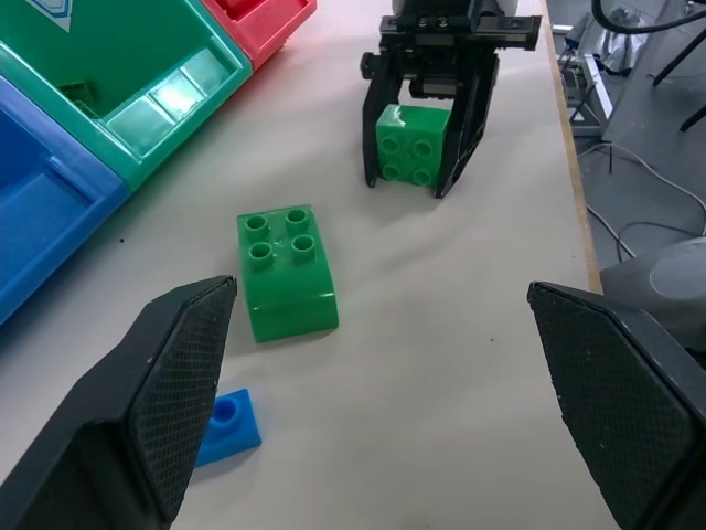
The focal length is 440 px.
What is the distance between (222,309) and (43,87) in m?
0.14

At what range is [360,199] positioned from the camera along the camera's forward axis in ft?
0.71

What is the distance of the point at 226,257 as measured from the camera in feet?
0.64

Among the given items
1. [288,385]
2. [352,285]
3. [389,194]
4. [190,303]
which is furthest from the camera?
[389,194]

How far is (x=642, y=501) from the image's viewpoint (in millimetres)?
65

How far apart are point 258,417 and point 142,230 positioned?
116 mm

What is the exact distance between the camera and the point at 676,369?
6.4 cm

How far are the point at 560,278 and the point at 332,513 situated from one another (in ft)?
0.41

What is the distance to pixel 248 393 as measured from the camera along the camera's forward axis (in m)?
0.14

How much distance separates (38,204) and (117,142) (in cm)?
4.2

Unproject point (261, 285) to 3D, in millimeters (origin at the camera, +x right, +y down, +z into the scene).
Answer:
(-32, 7, 156)

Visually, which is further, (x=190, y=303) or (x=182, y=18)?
(x=182, y=18)

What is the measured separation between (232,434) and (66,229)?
3.93 inches

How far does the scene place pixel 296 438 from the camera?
0.14 m

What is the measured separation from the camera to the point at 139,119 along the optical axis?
0.645 ft

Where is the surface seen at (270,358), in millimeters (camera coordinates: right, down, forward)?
(-30, 33, 158)

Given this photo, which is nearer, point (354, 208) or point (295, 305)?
point (295, 305)

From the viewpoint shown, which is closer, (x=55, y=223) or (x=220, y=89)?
(x=55, y=223)

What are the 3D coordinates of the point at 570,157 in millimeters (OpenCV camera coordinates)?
(121, -60, 239)

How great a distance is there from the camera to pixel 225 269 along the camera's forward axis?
0.620 feet

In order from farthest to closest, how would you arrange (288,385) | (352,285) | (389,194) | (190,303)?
(389,194), (352,285), (288,385), (190,303)

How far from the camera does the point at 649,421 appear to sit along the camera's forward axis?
64 millimetres

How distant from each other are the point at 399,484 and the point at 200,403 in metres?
0.07
